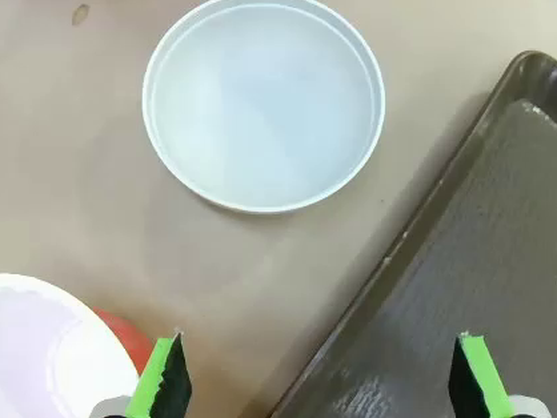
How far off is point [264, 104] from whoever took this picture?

262 millimeters from the camera.

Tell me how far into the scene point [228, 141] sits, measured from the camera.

Looks like 258 millimeters.

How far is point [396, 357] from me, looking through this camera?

Approximately 242 millimeters.

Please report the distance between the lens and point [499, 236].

Approximately 257 millimeters.

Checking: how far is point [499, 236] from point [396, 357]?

Approximately 92 millimeters.

